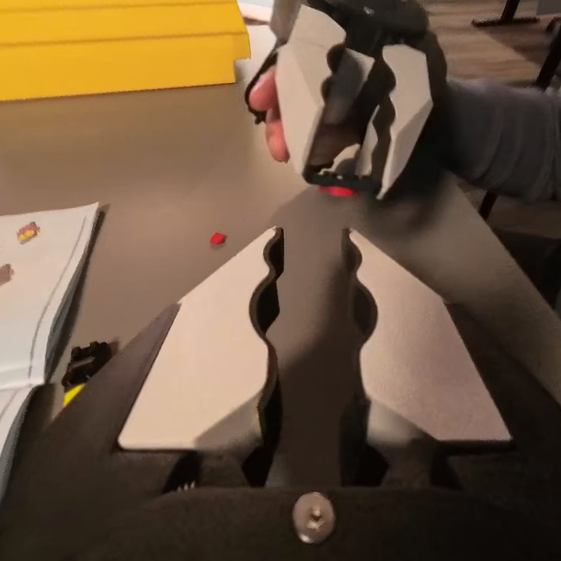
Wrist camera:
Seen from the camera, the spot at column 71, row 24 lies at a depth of 0.346 meters.
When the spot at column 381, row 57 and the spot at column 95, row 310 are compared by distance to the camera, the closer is the spot at column 381, row 57.
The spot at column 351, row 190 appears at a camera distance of 0.139 meters.
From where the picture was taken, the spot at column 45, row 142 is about 0.341 meters away.
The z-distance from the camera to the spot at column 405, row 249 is 0.232 meters.
